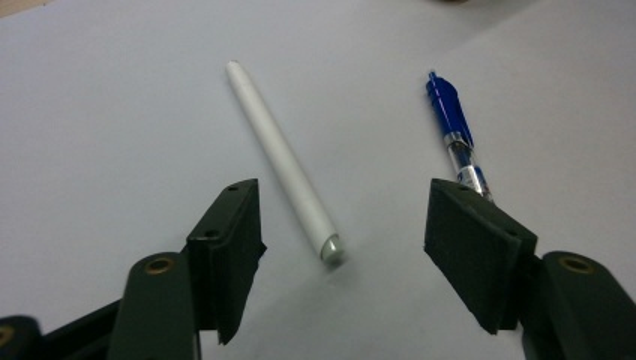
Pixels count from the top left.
Which one is less deep in the scene, the point at x=183, y=119 or the point at x=341, y=287? point at x=341, y=287
Okay, the point at x=434, y=20 versus the point at x=236, y=138: which one's closer to the camera? point at x=236, y=138
Depth of the point at x=492, y=177 from the viewer, in millimeters? Digits only. 168
In the actual world, the point at x=236, y=138 is how far from the point at x=492, y=177, in millimeters? Digits only. 142
distance camera the point at x=36, y=75
Use millimeters. Digits only. 236
